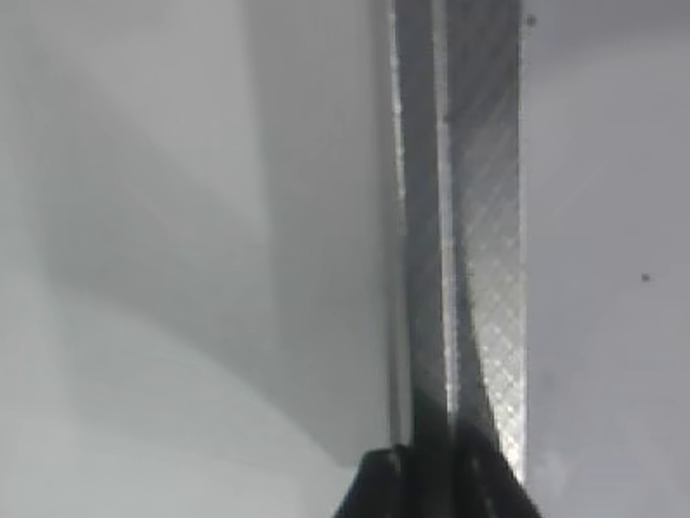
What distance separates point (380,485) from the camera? About 10.2 centimetres
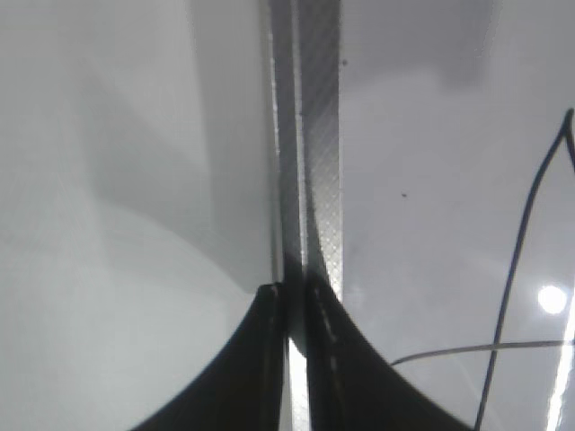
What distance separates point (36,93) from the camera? About 13.8 centimetres
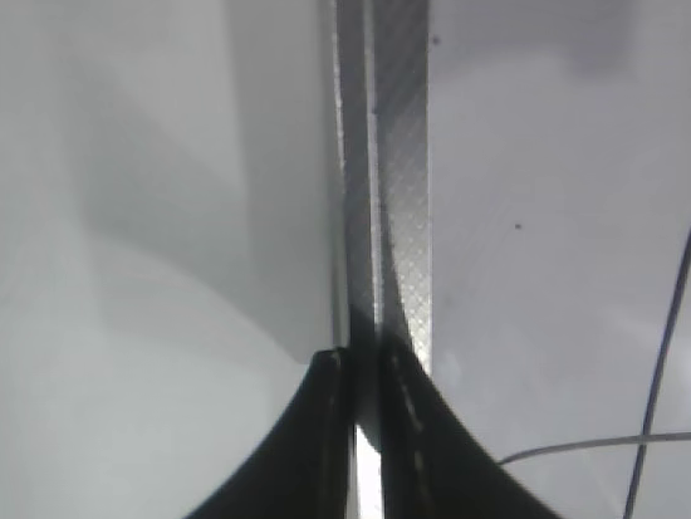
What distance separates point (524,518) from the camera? About 6.8 centimetres
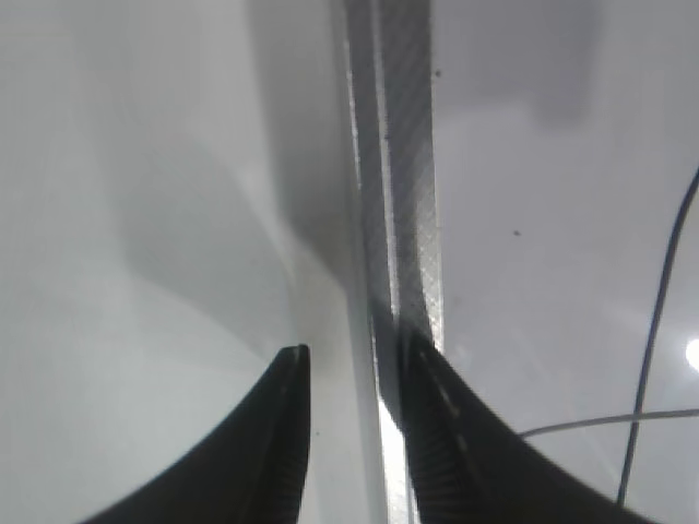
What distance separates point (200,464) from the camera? About 7.4 centimetres
